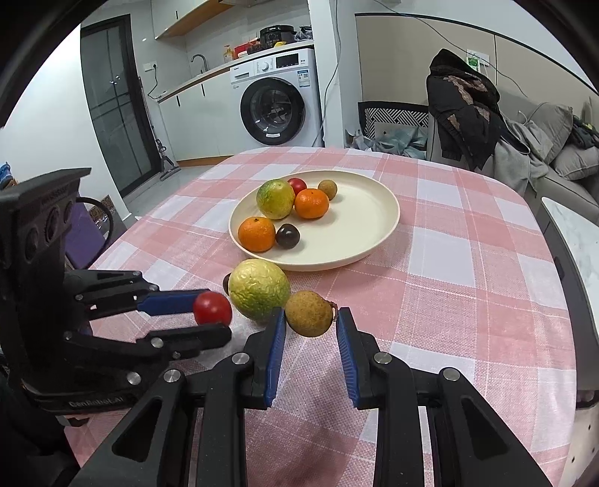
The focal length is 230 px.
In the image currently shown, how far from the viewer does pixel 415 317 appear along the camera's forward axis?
170 mm

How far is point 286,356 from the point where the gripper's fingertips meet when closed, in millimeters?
52

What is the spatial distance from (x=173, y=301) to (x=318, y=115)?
1378 millimetres

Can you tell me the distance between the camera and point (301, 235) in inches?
10.12

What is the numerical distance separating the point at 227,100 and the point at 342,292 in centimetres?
182.2

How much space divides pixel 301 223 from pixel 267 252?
59mm

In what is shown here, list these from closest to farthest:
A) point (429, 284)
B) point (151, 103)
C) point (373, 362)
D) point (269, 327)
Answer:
1. point (373, 362)
2. point (269, 327)
3. point (429, 284)
4. point (151, 103)

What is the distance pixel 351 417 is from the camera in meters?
0.122

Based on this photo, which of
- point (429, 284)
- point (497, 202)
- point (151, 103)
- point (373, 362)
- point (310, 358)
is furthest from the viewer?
point (151, 103)

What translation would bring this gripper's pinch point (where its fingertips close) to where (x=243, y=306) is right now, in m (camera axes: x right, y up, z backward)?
(-0.050, 0.002, -0.031)

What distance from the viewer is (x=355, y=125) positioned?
138.3 centimetres

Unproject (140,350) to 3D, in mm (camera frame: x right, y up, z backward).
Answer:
(-89, -48, -89)

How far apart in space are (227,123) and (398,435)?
1983 millimetres

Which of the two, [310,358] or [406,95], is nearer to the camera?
[310,358]

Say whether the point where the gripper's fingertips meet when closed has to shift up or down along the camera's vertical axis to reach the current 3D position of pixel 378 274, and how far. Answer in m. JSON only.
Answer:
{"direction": "up", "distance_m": 0.023}

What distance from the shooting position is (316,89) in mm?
1067

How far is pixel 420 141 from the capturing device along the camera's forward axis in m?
1.395

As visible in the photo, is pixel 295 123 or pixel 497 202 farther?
pixel 295 123

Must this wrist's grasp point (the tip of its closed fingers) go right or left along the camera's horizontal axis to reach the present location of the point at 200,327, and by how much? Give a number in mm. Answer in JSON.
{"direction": "left", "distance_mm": 68}

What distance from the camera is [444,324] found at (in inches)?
6.28

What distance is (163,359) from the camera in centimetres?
10.1

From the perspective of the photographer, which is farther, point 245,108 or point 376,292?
point 245,108

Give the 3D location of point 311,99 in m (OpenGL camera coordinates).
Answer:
(0.006, 0.933, -1.097)

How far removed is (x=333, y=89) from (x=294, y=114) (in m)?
0.280

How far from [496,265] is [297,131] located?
134.6 cm

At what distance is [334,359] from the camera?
0.155 metres

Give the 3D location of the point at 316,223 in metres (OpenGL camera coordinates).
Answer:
(0.007, 0.043, -0.270)
